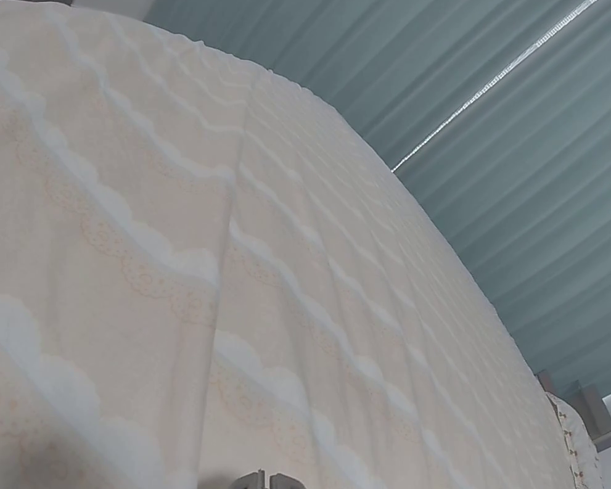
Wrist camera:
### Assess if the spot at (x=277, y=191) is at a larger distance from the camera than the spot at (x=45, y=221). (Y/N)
Y

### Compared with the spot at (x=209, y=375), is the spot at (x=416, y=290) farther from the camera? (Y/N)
Y

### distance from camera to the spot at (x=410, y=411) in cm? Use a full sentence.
The camera's distance to the spot at (x=410, y=411) comes out to 21.5cm.

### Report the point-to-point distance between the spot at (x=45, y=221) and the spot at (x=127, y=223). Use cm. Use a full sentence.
Measured in 3D, the distance from the spot at (x=45, y=221) to the spot at (x=127, y=223) is 3.9cm.

